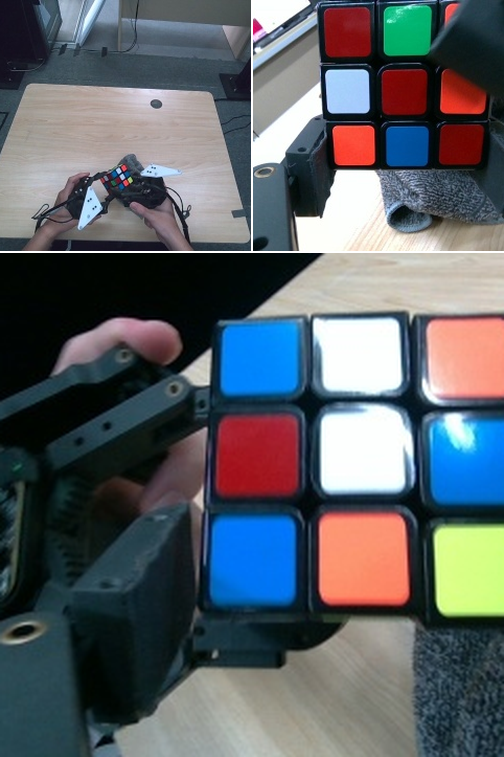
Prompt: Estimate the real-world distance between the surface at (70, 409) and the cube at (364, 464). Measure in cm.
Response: 10.6

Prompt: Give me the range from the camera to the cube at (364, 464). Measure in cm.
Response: 7.7

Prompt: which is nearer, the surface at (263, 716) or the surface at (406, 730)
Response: surface at (406, 730)

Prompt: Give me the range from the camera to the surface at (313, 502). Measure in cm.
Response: 7.8

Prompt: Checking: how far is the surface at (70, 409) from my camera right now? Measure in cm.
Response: 14.8

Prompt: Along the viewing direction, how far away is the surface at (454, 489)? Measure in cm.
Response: 7.3

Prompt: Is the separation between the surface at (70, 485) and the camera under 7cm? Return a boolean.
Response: false

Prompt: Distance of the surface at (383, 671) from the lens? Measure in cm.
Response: 18.9

